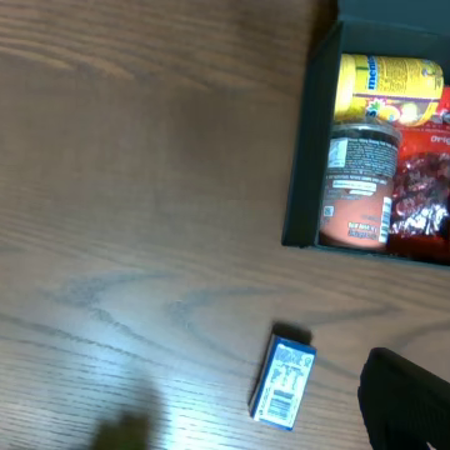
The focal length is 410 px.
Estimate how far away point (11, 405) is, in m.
0.386
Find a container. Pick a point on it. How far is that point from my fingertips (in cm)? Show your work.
Where the fingertips would meet: pixel (165, 368), depth ≈ 9.5 cm
Container: pixel (363, 148), depth ≈ 31.9 cm
Ahead = object depth - fingertip depth = 31.9 - 9.5 = 22.4 cm
Right of the fingertips ≈ 15.3 cm
Down from the fingertips ≈ -9.4 cm
Total distance = √(ahead² + right² + down²) = √(22.4² + 15.3² + (-9.4)²) = 28.7 cm
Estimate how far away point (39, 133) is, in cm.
39.4
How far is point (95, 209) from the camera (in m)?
0.391
